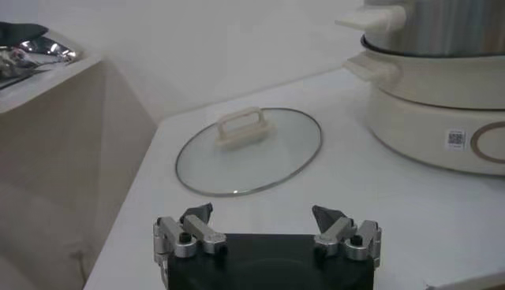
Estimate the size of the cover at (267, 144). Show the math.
Real span ≈ 27.7 cm
Opposite edges: (175, 173), (320, 129)
Apparent span = √((320 - 175)² + (173 - 129)²) = 152 px
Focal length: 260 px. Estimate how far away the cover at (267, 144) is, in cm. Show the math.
Distance from the camera = focal length · real span / apparent span = 260 · 27.7 / 152 = 47.4 cm
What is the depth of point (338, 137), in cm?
44.7
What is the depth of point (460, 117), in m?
0.28
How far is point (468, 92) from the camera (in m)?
0.26
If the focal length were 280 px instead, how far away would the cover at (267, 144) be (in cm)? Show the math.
Distance from the camera = focal length · real span / apparent span = 280 · 27.7 / 152 = 51.0 cm
